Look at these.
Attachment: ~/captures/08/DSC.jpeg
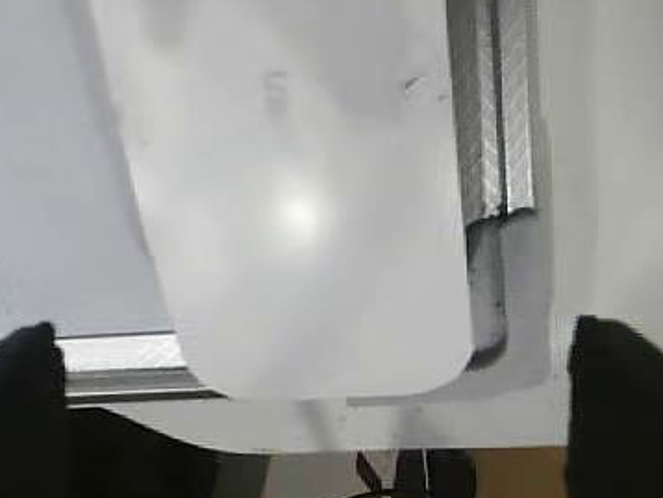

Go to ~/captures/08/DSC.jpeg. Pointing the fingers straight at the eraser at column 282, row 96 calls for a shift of 4 mm left and 20 mm up.
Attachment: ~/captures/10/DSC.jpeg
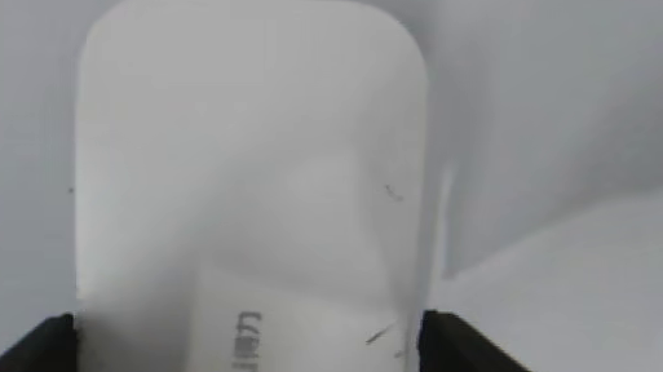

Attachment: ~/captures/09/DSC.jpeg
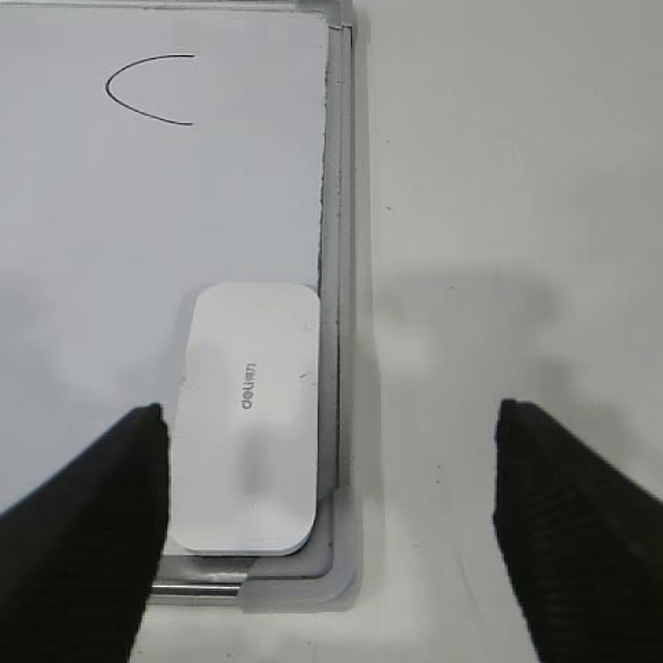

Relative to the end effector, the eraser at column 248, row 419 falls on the left.
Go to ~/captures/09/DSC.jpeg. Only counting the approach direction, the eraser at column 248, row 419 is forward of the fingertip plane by 148 mm.
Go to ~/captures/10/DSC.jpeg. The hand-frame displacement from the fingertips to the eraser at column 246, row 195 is 0 mm left, 32 mm up and 2 mm forward.
